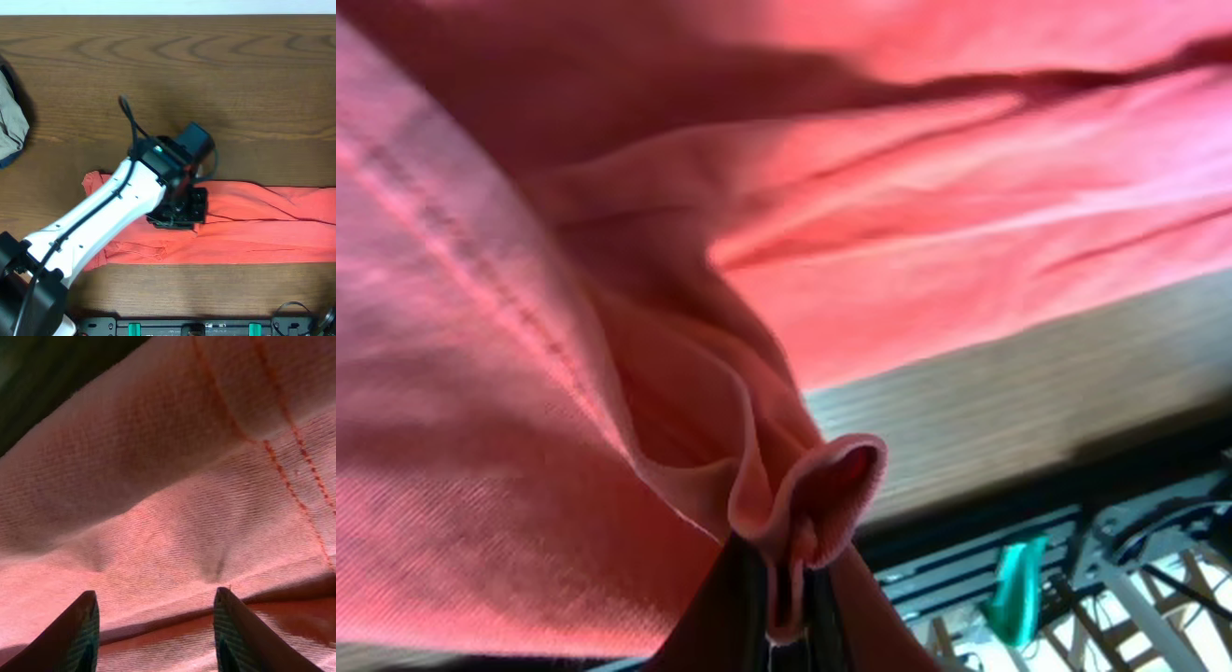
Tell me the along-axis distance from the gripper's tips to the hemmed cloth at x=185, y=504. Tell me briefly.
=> 0.2 inches in the pointing direction.
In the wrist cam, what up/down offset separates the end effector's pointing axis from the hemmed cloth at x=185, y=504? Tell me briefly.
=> 1.4 inches up relative to the gripper axis.
